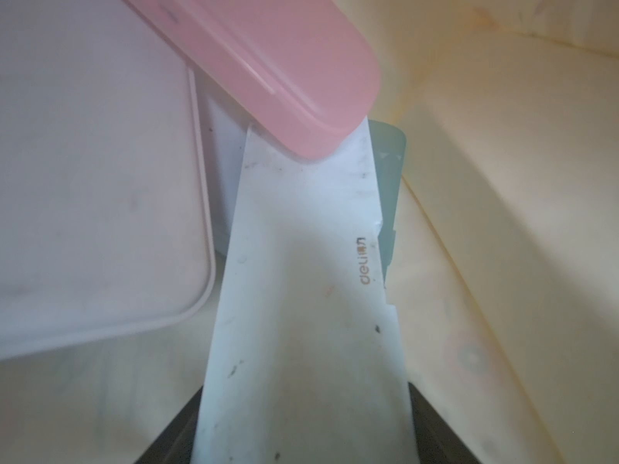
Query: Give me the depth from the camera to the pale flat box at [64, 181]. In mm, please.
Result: 80 mm.
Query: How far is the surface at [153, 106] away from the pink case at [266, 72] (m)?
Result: About 0.047 m apart.
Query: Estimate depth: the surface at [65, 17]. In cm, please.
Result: I'd estimate 9.9 cm.
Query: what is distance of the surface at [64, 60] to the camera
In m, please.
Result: Approximately 0.093 m.
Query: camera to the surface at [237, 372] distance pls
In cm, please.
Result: Estimated at 7.5 cm.
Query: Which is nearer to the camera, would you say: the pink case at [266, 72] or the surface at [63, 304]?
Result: The surface at [63, 304].
